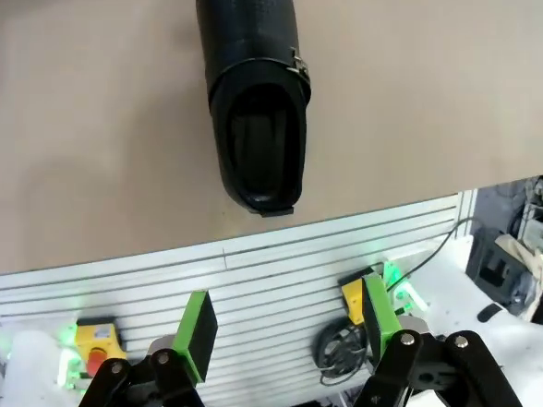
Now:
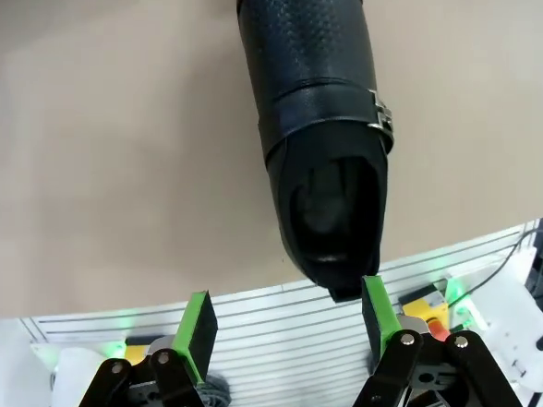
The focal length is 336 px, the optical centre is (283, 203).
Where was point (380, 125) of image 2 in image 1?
[297, 71]
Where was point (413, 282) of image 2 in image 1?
[351, 264]
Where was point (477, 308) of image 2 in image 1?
[416, 291]
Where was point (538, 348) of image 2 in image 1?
[480, 320]
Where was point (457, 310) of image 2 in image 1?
[397, 294]
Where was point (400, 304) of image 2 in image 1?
[339, 285]
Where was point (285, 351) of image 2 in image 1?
[231, 335]
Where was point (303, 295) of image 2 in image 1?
[246, 274]
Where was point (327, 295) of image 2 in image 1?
[268, 275]
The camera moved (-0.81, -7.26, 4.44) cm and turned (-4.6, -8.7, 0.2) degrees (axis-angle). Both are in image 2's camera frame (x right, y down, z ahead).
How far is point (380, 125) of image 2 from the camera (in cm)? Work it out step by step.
Match in image 1: (297, 71)
Lens distortion: too large to triangulate
Estimated depth ≈ 17.4 cm
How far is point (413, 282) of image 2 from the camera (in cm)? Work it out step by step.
Match in image 1: (351, 264)
Lens distortion: too large to triangulate
Estimated depth ≈ 54.9 cm
